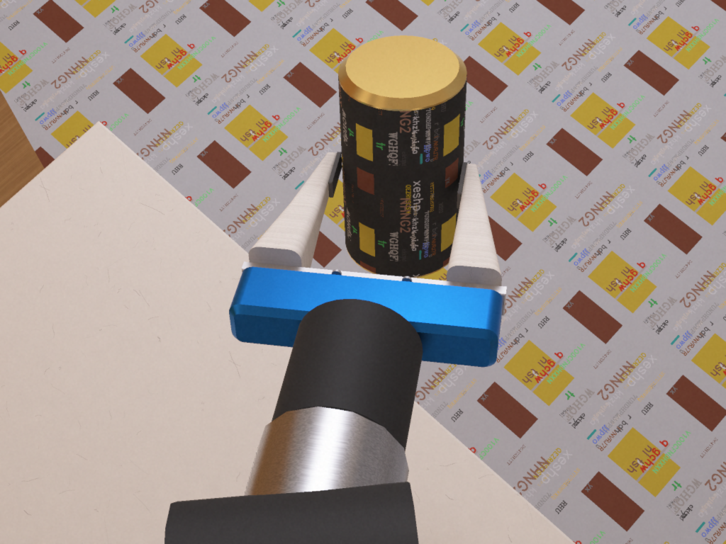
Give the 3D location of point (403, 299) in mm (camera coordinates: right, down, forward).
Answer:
(19, 13, 572)

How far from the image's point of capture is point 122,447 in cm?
89.3

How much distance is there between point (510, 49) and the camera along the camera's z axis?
1.845 metres

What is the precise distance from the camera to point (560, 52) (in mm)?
1842

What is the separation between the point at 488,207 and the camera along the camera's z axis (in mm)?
1749

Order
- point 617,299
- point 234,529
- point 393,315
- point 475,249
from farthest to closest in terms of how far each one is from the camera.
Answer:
1. point 617,299
2. point 475,249
3. point 393,315
4. point 234,529

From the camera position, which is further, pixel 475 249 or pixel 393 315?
pixel 475 249

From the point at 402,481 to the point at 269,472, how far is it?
0.057m

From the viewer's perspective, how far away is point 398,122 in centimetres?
61.3

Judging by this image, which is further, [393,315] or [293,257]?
[293,257]

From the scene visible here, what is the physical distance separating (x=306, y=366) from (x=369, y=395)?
0.106ft

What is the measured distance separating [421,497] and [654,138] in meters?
1.048

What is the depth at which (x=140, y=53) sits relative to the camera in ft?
6.065

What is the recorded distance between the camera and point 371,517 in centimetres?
44.6

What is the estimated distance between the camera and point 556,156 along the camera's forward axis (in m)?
1.778

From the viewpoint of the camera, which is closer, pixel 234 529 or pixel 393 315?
pixel 234 529

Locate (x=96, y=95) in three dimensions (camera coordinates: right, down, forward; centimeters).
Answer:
(-39.4, -26.0, 182.3)

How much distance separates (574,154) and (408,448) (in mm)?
975

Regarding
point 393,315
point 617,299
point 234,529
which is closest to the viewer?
point 234,529

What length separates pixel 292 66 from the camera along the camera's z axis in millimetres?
1838

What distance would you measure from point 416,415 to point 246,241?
0.872 meters

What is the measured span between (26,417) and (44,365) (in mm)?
41

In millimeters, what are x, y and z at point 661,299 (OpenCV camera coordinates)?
(411, 38, 1696)
